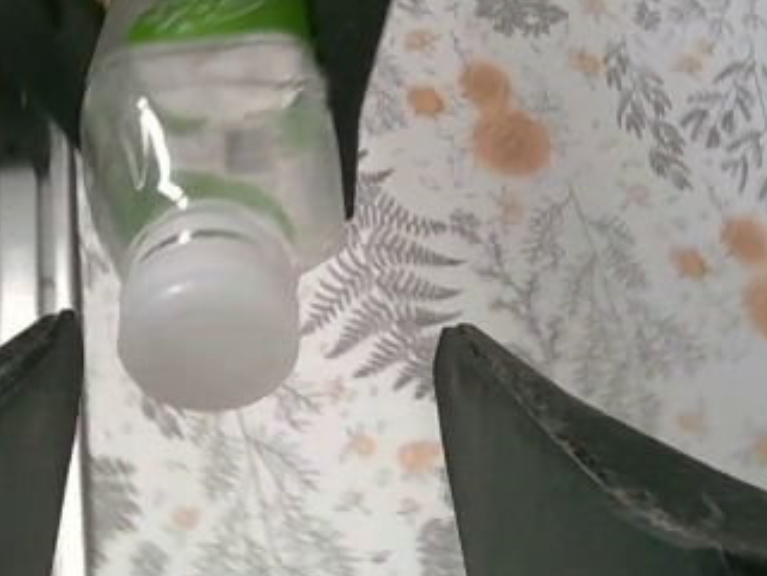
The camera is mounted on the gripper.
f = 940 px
the white cap left-right offset (mm; use signs: + is right) ... -9
